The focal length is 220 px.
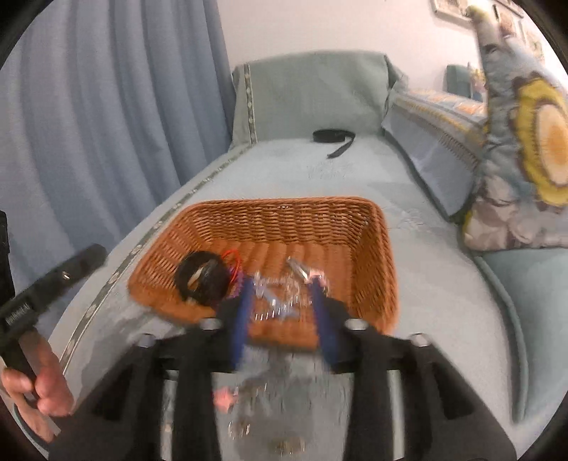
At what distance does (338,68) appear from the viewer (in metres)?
0.79

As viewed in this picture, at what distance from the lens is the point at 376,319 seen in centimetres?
14.6

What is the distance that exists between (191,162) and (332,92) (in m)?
0.70

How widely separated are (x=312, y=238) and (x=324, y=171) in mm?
305

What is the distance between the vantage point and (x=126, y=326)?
0.23 metres

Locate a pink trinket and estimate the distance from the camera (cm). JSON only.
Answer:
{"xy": [225, 395], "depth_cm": 14.8}

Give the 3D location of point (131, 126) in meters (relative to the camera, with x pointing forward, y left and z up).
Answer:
(0.532, 0.502, 0.343)

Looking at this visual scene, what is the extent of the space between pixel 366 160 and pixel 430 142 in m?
0.21

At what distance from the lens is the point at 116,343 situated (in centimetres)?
20.4

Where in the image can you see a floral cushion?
[525, 149]

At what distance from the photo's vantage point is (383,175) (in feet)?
1.64

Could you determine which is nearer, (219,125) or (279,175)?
(279,175)

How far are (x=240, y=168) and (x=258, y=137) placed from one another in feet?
1.41

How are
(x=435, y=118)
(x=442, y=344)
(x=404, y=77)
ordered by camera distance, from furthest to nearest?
1. (x=404, y=77)
2. (x=435, y=118)
3. (x=442, y=344)

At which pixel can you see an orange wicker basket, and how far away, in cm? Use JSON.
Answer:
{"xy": [284, 216], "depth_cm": 29.9}

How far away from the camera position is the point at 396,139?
68.7cm

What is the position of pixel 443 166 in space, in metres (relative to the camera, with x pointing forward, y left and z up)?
(0.359, -0.340, 0.136)

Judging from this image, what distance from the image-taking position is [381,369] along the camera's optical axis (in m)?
0.05

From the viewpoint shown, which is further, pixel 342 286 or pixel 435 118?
pixel 435 118

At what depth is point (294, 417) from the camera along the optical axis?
0.14 m

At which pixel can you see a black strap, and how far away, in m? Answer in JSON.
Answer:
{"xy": [334, 137], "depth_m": 0.829}
